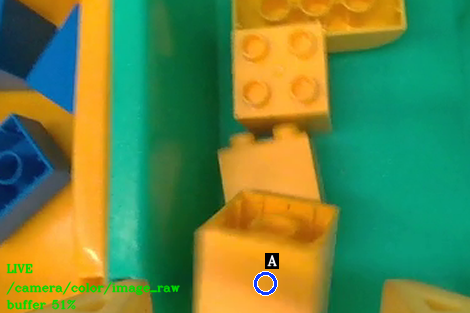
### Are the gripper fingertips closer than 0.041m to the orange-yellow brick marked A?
Yes

